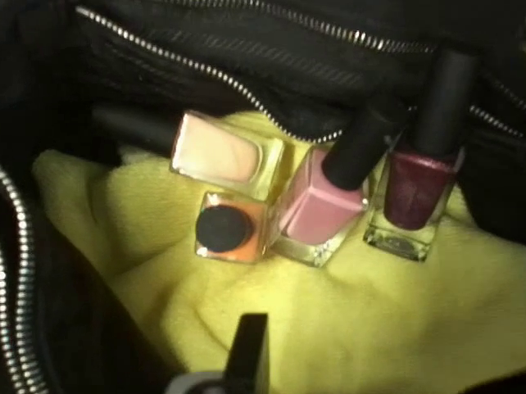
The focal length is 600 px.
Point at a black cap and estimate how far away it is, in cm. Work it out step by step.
Position in the image: (369, 133)
Edges: (332, 184), (397, 98)
Apparent span = sqrt((397 - 332)^2 + (184 - 98)^2) = 108 px
True span: about 4.1 cm
Distance from the camera = focal length * true span / apparent span = 600 * 4.1 / 108 = 22.8 cm
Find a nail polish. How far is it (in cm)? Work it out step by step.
Position in the image: (323, 203)
Edges: (305, 156), (367, 195)
Apparent span = sqrt((367 - 305)^2 + (195 - 156)^2) = 73 px
True span: about 2.9 cm
Distance from the camera = focal length * true span / apparent span = 600 * 2.9 / 73 = 23.8 cm
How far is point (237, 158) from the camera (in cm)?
24.9
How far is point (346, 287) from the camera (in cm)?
25.8
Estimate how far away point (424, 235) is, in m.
0.239
